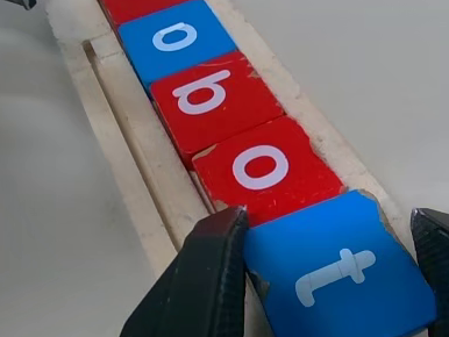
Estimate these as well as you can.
the red letter block @ [219, 99] real width:
30 mm
the blue tile @ [165, 42] camera distance:
147 mm
the red letter block @ [219, 99] distance to camera:
131 mm
